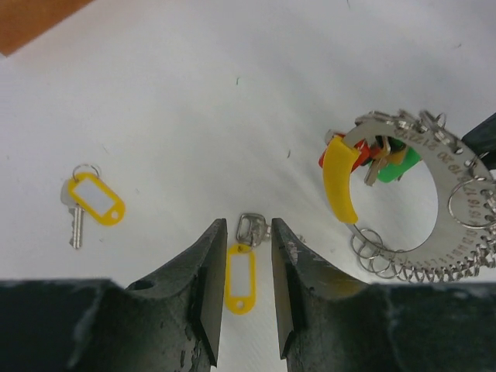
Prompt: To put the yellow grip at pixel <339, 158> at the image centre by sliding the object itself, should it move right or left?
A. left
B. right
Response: A

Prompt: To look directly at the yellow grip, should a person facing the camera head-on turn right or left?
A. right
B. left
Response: B

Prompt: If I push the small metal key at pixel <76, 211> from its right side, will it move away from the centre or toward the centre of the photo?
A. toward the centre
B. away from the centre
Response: B

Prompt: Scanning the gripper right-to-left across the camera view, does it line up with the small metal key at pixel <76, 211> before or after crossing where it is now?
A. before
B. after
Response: B

